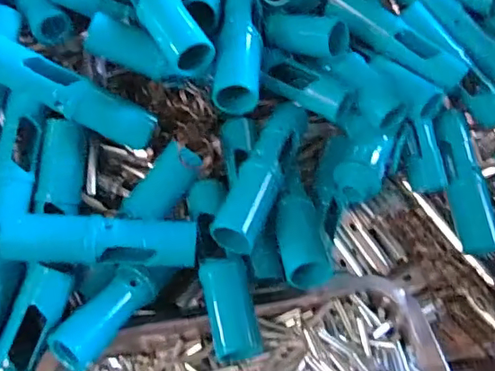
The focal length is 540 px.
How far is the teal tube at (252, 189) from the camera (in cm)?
37.6
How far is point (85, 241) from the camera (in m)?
0.33
